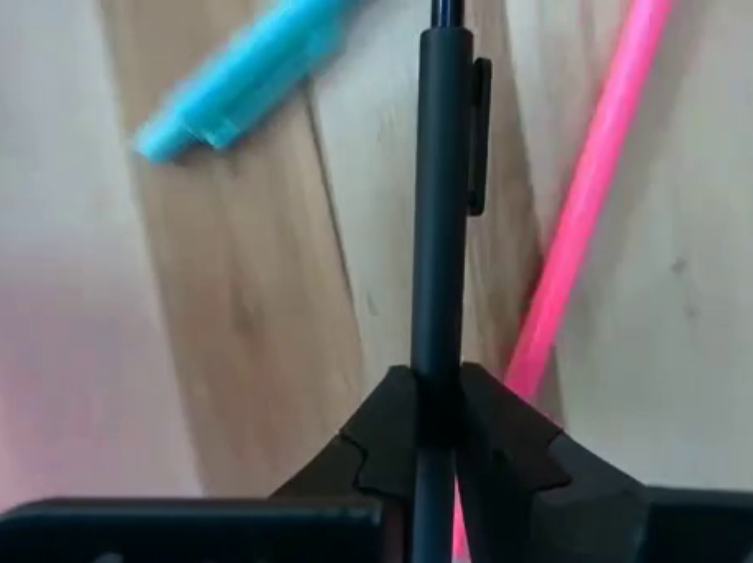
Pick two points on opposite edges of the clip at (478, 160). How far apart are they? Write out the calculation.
Physical size ≈ 3.0 cm
Endpoints: (476, 216), (482, 58)
Apparent size = √((482 − 476)² + (216 − 58)²) = 158 px
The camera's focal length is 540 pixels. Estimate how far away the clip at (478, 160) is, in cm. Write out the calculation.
Depth = focal length × physical size / apparent size = 540 × 3.0 / 158 = 10.3 cm
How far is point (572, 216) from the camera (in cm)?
11.7
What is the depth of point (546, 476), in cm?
6.3
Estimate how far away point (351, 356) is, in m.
0.124
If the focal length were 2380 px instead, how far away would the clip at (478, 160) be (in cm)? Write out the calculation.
Depth = focal length × physical size / apparent size = 2380 × 3.0 / 158 = 45.2 cm
